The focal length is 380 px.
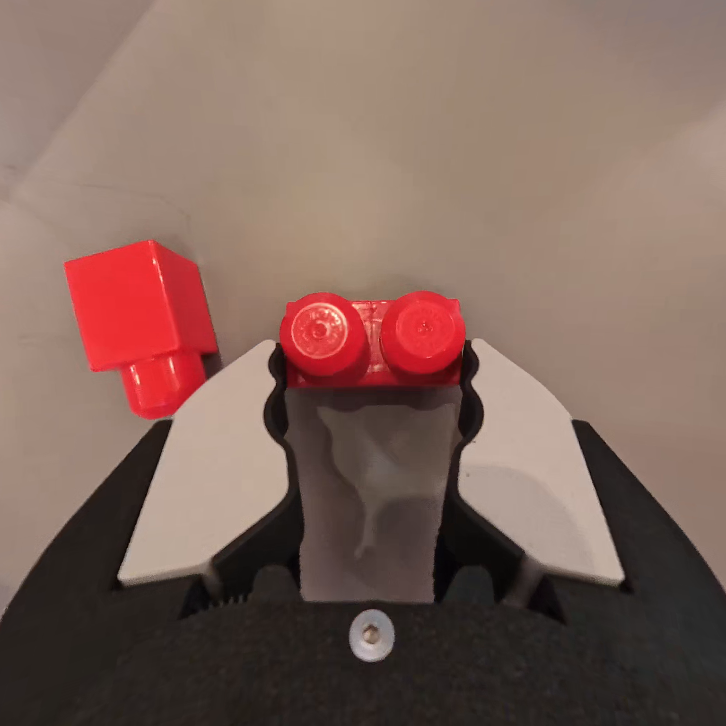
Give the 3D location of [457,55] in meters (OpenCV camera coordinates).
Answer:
(0.039, -0.126, 0.157)

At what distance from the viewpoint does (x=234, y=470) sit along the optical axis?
78mm

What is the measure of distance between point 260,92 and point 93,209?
0.084 metres

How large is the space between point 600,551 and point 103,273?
156 mm

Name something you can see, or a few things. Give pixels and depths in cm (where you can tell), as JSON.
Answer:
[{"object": "red one-stud block", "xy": [140, 317], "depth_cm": 13.1}, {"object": "red two-stud block", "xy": [370, 343]}]

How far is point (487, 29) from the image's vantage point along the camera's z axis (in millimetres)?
157

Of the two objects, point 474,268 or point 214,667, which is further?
point 474,268

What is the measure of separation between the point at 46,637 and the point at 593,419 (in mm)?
170

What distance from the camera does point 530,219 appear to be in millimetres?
155

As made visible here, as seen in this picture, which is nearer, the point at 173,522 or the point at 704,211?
the point at 173,522

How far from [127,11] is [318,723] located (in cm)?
24.0

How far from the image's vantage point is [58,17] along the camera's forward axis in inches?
6.54

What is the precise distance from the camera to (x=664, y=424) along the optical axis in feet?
0.492

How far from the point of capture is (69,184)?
165 millimetres

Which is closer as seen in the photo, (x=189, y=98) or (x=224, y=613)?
(x=224, y=613)

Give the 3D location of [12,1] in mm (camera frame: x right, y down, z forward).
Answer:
(-144, -149, 167)

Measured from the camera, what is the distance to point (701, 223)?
0.151m

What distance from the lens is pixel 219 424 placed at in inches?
3.53
